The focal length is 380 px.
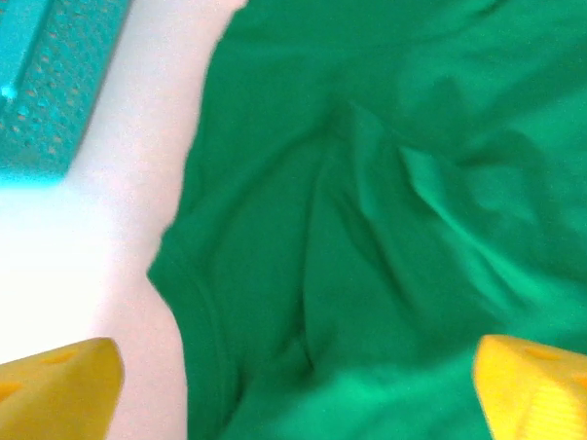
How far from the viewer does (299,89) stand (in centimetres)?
24.8

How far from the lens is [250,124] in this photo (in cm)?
24.8

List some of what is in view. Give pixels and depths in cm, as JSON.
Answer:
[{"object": "teal basket", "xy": [38, 69], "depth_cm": 18.4}, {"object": "green t-shirt", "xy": [368, 225], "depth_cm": 22.9}]

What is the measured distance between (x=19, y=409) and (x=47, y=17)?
0.181m

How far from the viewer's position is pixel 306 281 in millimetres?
226

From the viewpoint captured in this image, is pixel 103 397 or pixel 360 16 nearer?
pixel 103 397

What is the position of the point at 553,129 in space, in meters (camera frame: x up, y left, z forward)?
(0.055, -0.160, 0.233)

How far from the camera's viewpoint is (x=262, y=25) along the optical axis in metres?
0.259

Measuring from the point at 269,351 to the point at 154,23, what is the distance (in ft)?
0.773

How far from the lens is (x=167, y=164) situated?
25.1cm

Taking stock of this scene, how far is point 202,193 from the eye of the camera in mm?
244

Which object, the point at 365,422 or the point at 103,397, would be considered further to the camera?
the point at 365,422

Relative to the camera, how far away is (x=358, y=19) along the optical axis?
0.831 ft

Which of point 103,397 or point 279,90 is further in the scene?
point 279,90

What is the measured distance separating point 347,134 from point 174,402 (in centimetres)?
19.4

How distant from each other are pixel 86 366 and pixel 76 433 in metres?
0.013

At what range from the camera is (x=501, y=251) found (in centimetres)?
22.4

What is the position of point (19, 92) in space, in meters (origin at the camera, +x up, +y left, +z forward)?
(0.059, 0.126, 0.173)
